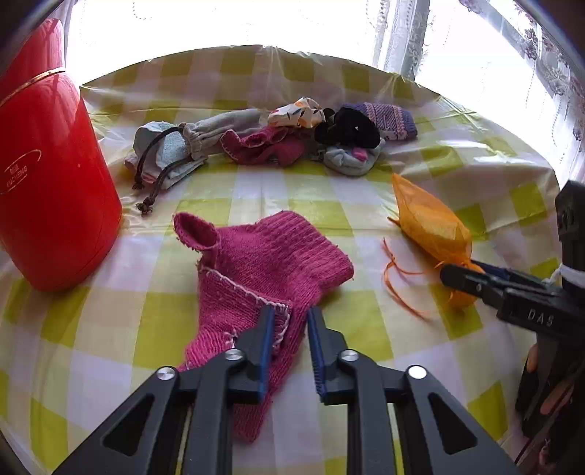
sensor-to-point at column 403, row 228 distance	20.2 cm.
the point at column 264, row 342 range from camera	8.6 cm.
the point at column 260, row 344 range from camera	8.5 cm.
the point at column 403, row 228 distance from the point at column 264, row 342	18.1 cm.
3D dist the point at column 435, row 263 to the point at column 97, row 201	30.6 cm.
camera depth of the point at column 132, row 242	16.2 cm.
